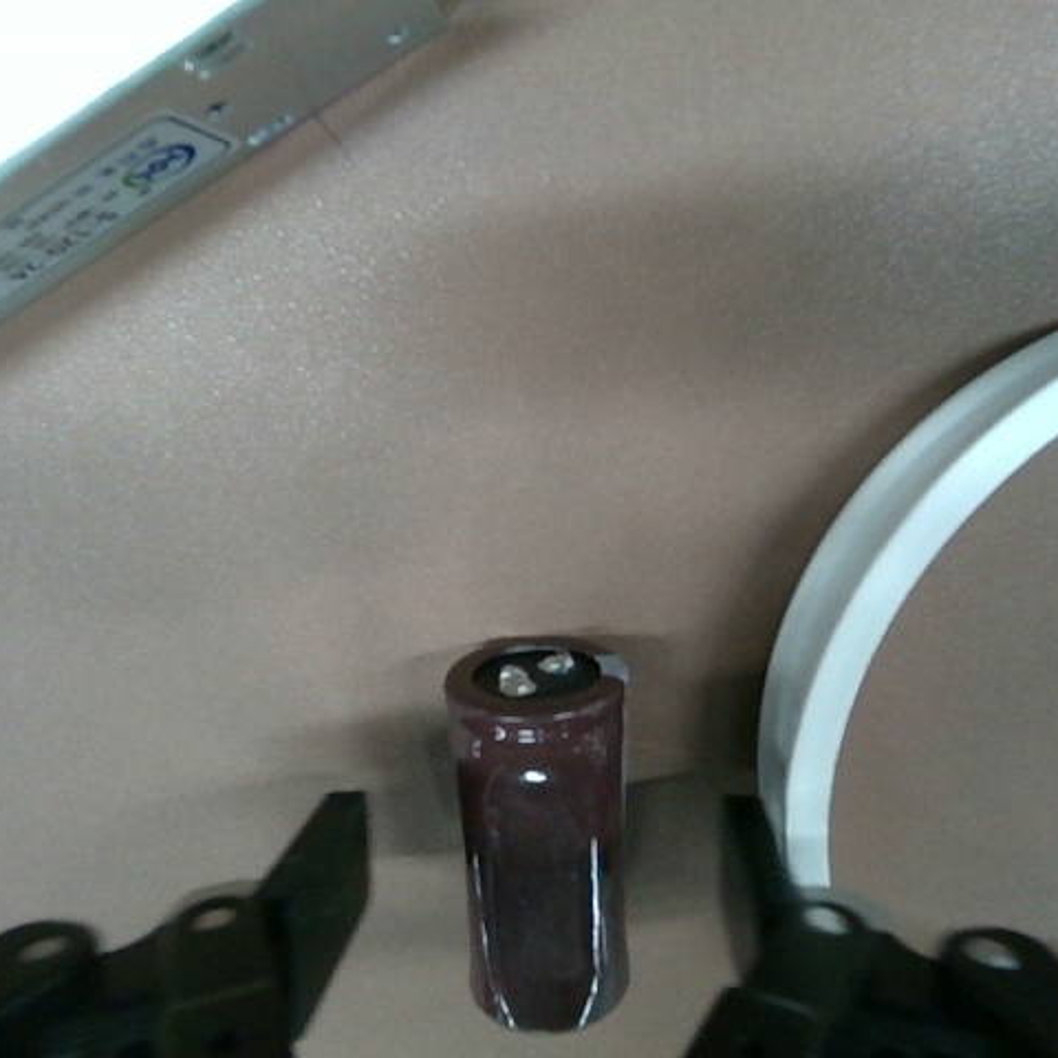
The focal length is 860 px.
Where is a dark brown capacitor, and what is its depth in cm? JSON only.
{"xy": [538, 847], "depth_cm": 13.1}
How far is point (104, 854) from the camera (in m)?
0.165
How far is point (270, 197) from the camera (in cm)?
13.3
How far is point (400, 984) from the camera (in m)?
0.174
